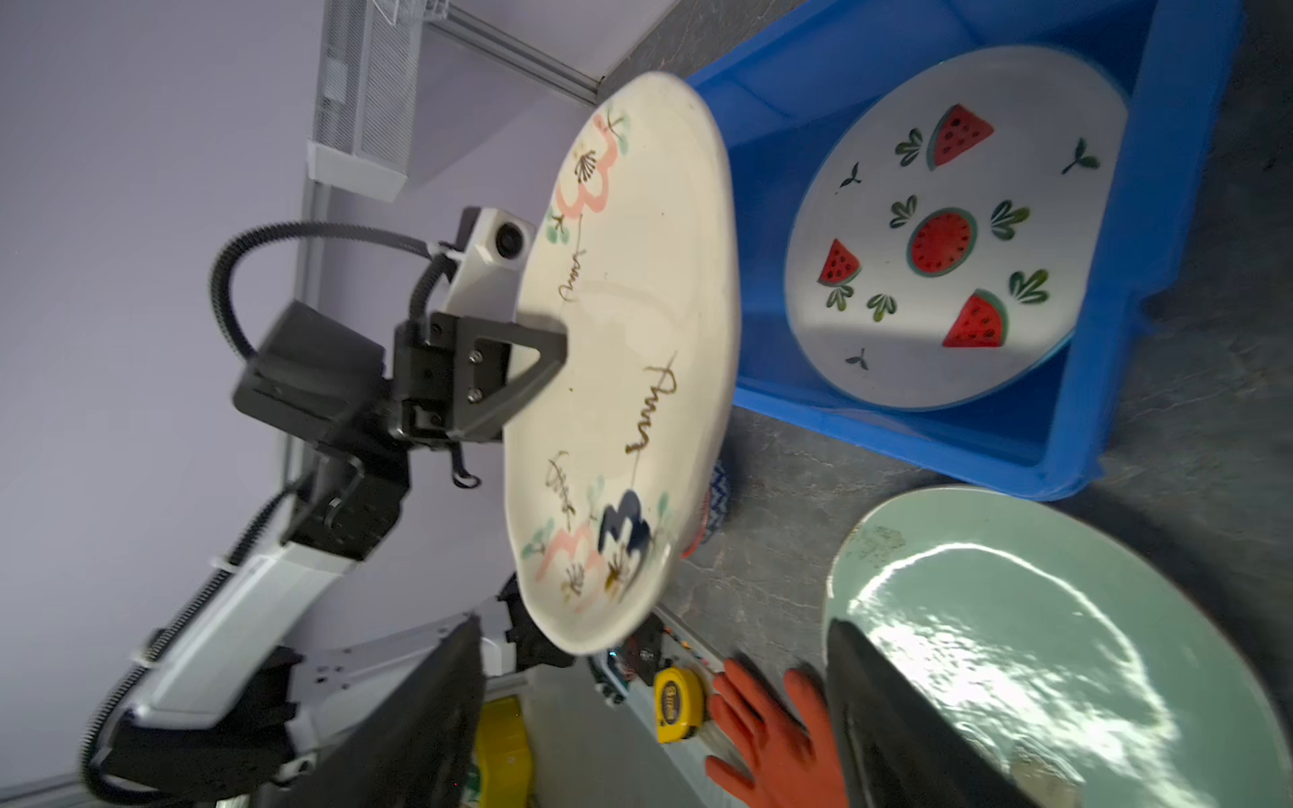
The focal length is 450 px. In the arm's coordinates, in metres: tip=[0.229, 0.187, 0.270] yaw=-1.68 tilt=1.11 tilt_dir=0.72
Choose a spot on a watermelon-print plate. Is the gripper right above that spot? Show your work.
Watermelon-print plate: pixel (938, 231)
Going straight down, the gripper lands at: (1048, 545)
Error right in the image ≈ -0.030 m
Error up in the image ≈ 0.173 m
Image right, in the arm's axes = (cos(yaw), sin(yaw)) = (cos(-1.68), sin(-1.68)) = (-0.109, -0.994)
Image up, in the arm's axes = (-sin(yaw), cos(yaw)) = (0.994, -0.109)
Move = error right × image right + error up × image up = -0.030 × (-0.109, -0.994) + 0.173 × (0.994, -0.109) = (0.175, 0.011) m
Target = tip + move = (0.229, 0.187) + (0.175, 0.011) = (0.404, 0.198) m
Distance to move = √(0.175² + 0.011²) = 0.175 m
Lined up (within 0.02 m)? 0.175 ≥ 0.02, so no
